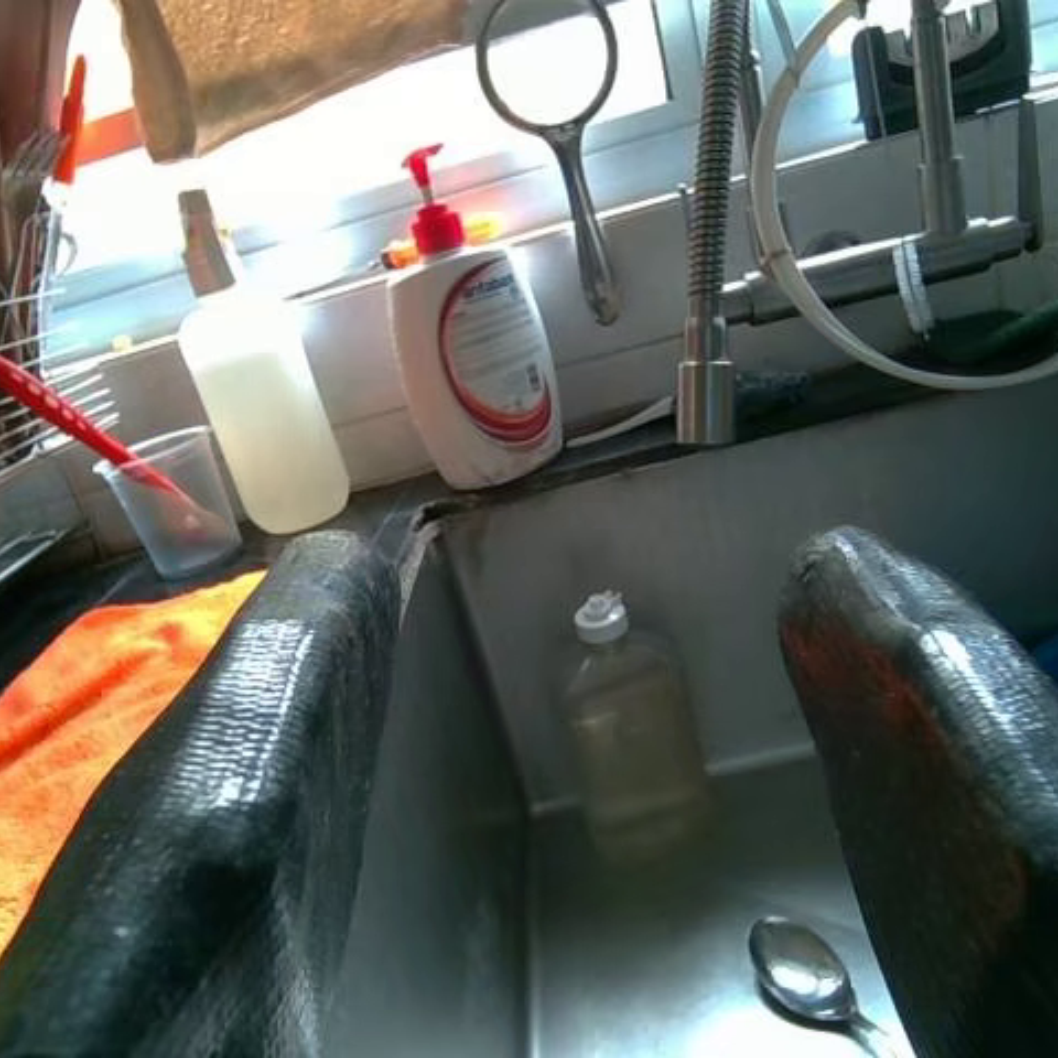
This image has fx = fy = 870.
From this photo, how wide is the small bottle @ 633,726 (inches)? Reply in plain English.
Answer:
A gripper closing on the small bottle @ 633,726 needs an opening of about 3.0 in.
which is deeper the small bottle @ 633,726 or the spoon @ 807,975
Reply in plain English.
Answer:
Of the small bottle @ 633,726 and the spoon @ 807,975, the more distant from the viewpoint is the small bottle.
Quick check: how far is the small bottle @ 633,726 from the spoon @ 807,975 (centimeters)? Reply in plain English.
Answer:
The small bottle @ 633,726 and the spoon @ 807,975 sit about 15.0 cm from each other.
